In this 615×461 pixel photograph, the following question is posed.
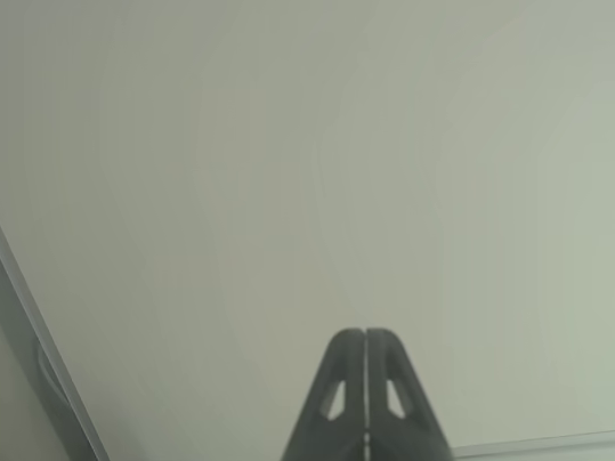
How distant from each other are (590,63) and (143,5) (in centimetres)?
51.4

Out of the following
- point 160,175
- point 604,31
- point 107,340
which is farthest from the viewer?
point 107,340

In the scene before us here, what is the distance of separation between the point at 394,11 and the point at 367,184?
0.20 meters

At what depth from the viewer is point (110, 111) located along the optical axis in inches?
28.09

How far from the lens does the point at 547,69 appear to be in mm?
663

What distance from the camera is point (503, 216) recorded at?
74.4cm

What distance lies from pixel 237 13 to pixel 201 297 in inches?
14.93

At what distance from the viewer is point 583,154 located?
701 mm

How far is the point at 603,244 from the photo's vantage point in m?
0.75

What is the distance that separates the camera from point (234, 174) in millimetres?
738

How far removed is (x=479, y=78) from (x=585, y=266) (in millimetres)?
317

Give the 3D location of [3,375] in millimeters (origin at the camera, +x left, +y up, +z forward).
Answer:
(453, -219, 863)

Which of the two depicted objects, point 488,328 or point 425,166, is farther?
point 488,328

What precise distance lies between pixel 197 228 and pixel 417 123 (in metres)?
0.32

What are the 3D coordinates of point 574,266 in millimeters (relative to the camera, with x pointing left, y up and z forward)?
(-386, -49, 768)

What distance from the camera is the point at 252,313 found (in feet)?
2.72

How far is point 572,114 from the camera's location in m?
0.68

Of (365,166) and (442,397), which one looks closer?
(365,166)

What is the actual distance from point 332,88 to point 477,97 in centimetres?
17.5

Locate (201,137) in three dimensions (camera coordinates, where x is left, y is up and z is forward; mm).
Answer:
(126, 112, 721)

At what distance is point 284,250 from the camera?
784mm

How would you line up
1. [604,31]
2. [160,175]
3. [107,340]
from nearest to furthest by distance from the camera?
[604,31] → [160,175] → [107,340]

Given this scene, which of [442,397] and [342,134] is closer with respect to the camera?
[342,134]
